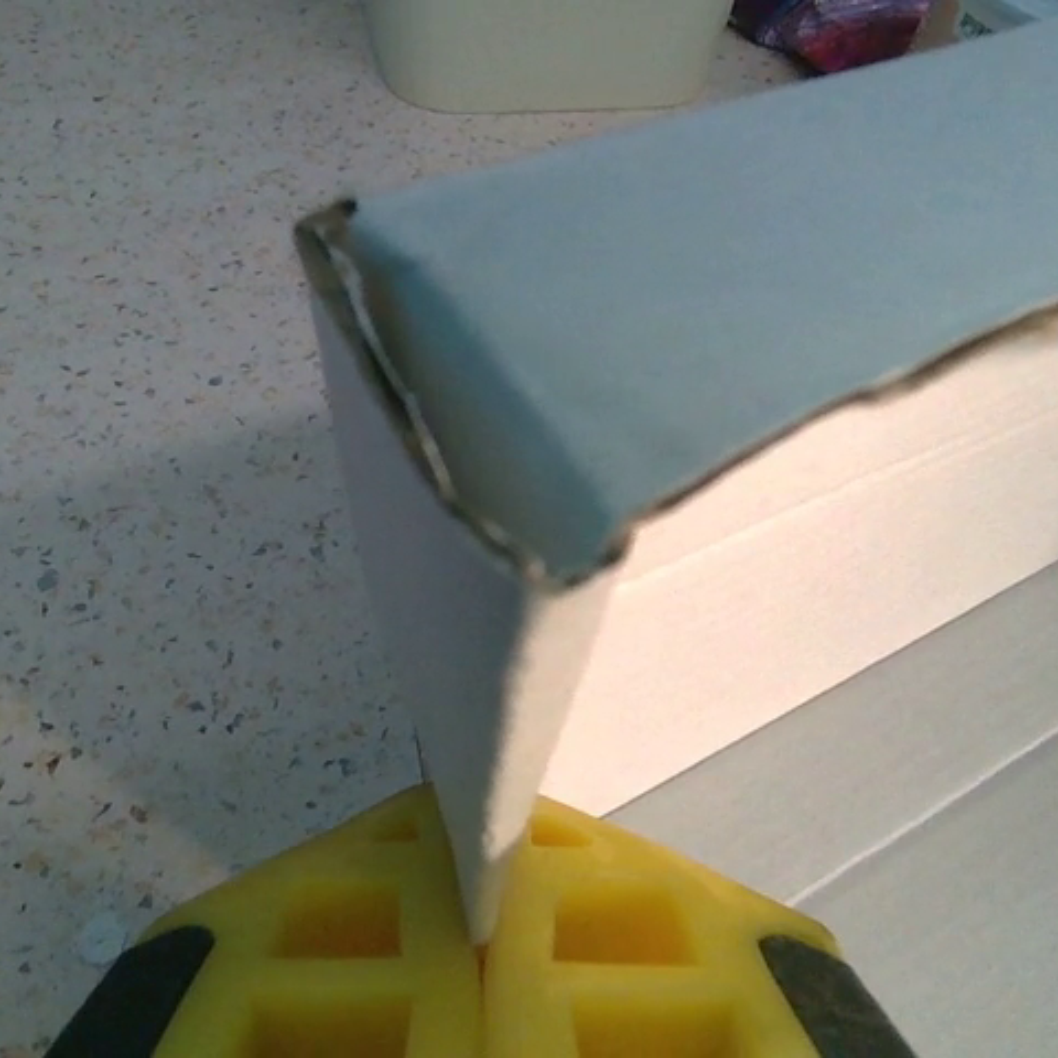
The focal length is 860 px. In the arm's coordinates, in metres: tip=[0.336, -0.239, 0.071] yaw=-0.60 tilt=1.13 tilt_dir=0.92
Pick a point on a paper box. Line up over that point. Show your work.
Paper box: at (761, 289)
Going straight down, the gripper lands at: (485, 843)
Offset right in the picture ≈ 0.013 m
Offset up in the picture ≈ 0.020 m
Picture right, in the arm's axes = (cos(yaw), sin(yaw)) = (cos(-0.60), sin(-0.60)) = (0.825, -0.565)
Picture up, in the arm's axes = (-sin(yaw), cos(yaw)) = (0.565, 0.825)
Move = offset right · picture right + offset up · picture up = 0.013 · (0.825, -0.565) + 0.020 · (0.565, 0.825) = (0.022, 0.009) m
New position = tip + move = (0.336, -0.239) + (0.022, 0.009) = (0.358, -0.230) m
Distance to move = √(0.022² + 0.009²) = 0.024 m
Lined up before the move (within 0.02 m)? 0.024 ≥ 0.02, so no
